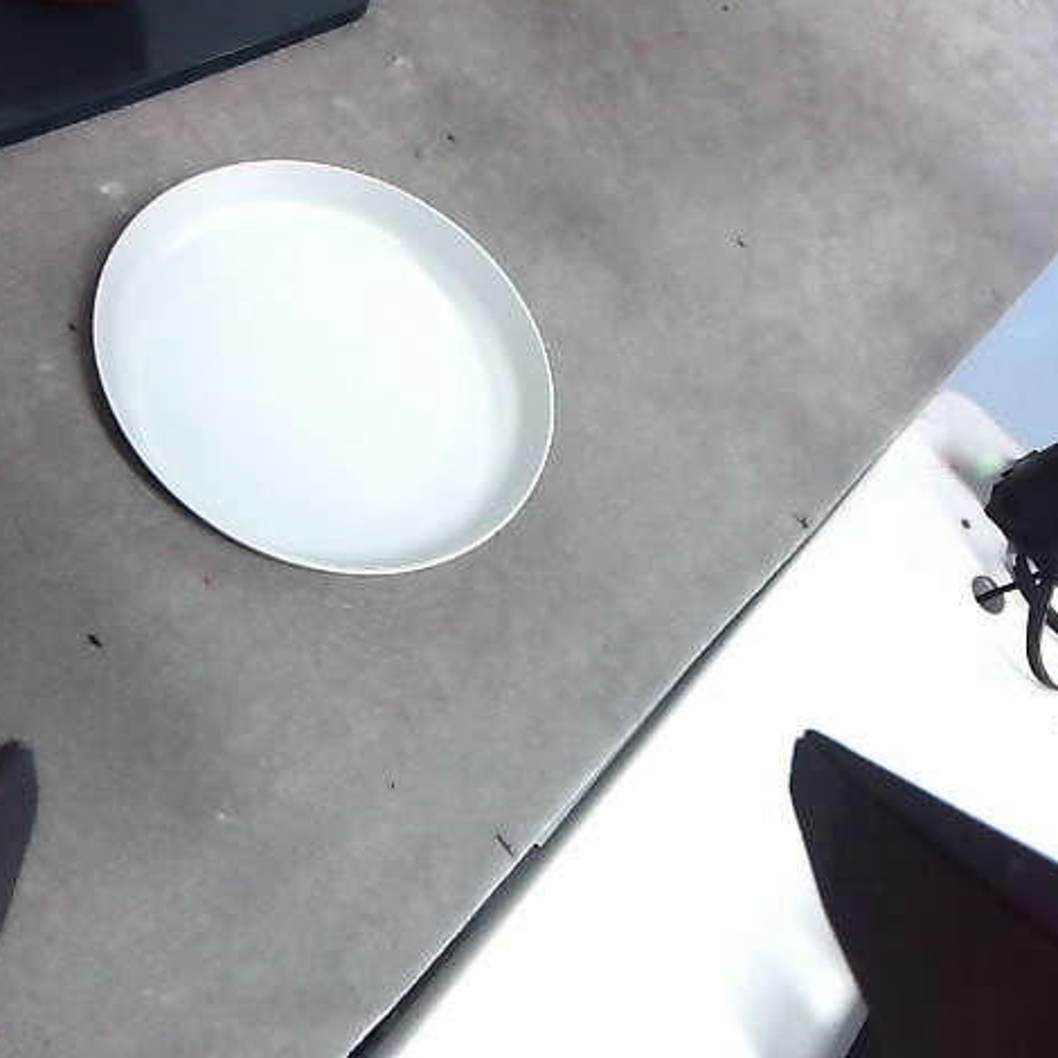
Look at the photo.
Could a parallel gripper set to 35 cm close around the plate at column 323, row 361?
Yes
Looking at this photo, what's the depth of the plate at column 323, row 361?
Somewhere near 41.7 cm.
